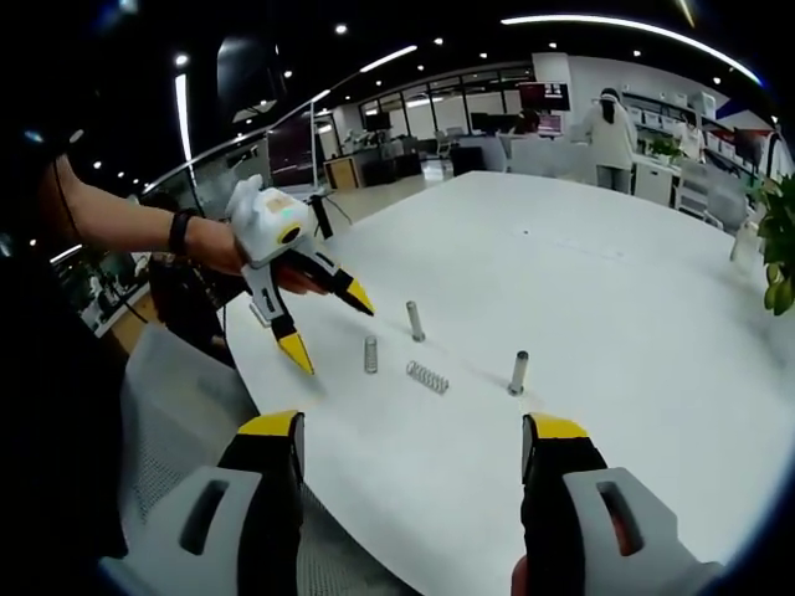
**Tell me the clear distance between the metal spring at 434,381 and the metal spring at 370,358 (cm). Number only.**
4

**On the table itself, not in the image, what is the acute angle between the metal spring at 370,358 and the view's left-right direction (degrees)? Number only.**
88

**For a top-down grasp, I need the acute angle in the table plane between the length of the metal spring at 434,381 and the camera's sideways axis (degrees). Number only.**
45

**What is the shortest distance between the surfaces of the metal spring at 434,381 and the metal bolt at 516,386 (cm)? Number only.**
6

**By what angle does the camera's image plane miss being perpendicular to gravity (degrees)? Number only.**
55

